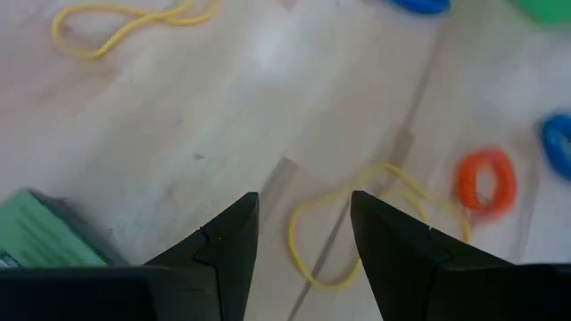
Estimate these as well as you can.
| the point at (525, 154) range from camera | 8.6 inches. |
| the point at (252, 115) range from camera | 6.1 inches. |
| the point at (341, 59) range from camera | 7.2 inches. |
